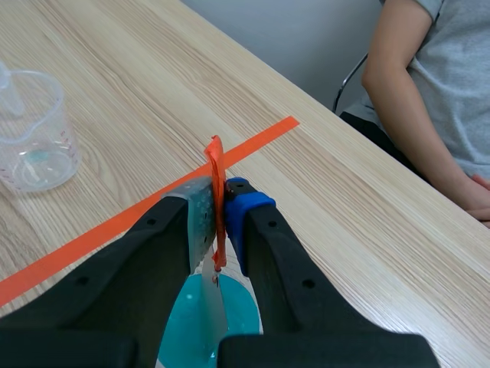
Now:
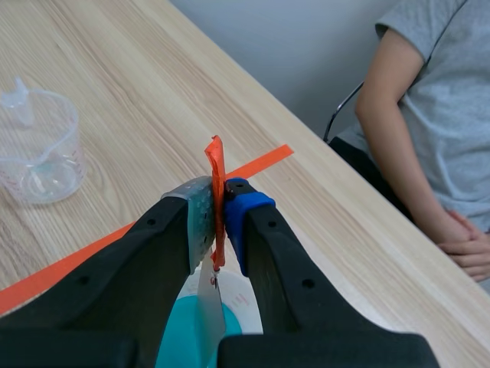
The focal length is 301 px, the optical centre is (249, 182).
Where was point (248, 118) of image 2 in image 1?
[248, 92]
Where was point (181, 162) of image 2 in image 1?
[180, 141]
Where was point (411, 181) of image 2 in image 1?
[428, 148]
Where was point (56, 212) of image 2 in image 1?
[52, 200]
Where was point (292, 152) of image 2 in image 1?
[298, 123]
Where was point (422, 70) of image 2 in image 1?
[430, 29]
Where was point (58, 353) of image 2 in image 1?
on the gripper
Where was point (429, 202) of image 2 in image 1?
[449, 168]
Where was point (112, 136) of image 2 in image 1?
[106, 120]
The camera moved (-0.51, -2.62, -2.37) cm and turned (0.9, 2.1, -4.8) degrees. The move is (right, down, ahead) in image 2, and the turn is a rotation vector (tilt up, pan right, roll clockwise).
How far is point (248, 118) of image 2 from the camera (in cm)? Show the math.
Same point in image 1: (248, 92)
Lens distortion: small
With the camera's turn undone = (248, 92) rotated by (-0.9, -2.1, 4.8) degrees = (244, 97)
Parallax in y = 97 − 118 = -21 px
Pixels from centre = 97 − 182 = -85 px
Depth = (focal length × move down − pixels from centre × move ahead) ÷ parallax = (301 × (-2.62) − (-85) × (-2.37)) ÷ (-21) = (-788.62 − 201.45) ÷ (-21) = -990.07 ÷ (-21) = 47.1 cm
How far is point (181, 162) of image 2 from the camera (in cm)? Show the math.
Same point in image 1: (180, 141)
Lens distortion: small
With the camera's turn undone = (180, 141) rotated by (-0.9, -2.1, 4.8) degrees = (172, 139)
Parallax in y = 139 − 162 = -23 px
Pixels from centre = 139 − 182 = -43 px
Depth = (focal length × move down − pixels from centre × move ahead) ÷ parallax = (301 × (-2.62) − (-43) × (-2.37)) ÷ (-23) = (-788.62 − 101.91) ÷ (-23) = -890.53 ÷ (-23) = 38.7 cm
